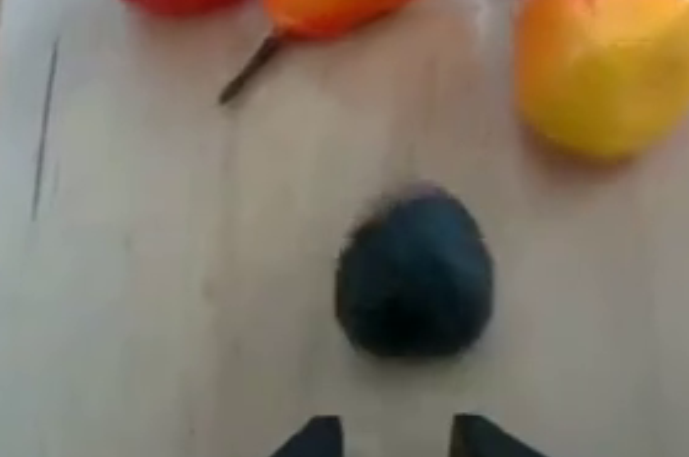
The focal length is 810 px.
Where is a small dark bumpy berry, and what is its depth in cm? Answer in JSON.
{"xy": [417, 269], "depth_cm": 11.0}
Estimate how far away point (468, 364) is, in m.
0.12
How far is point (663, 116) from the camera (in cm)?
11.7
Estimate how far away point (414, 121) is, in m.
0.14
